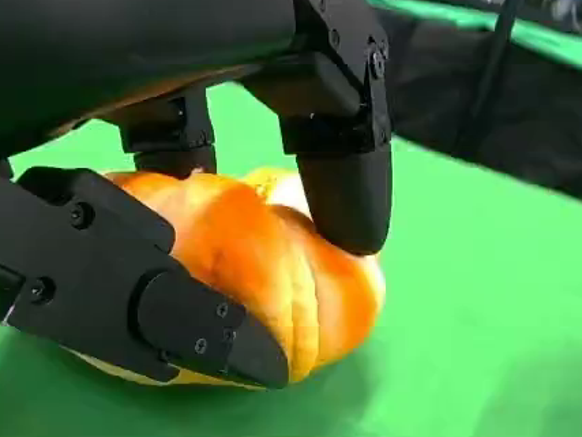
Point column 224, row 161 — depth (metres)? 0.36 m.
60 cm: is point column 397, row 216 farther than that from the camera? Nope.
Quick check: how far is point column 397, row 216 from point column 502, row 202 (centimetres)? 11 cm.
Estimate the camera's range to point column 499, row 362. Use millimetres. 206 mm.
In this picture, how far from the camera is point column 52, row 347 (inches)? 7 in.
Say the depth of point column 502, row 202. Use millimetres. 391 mm.
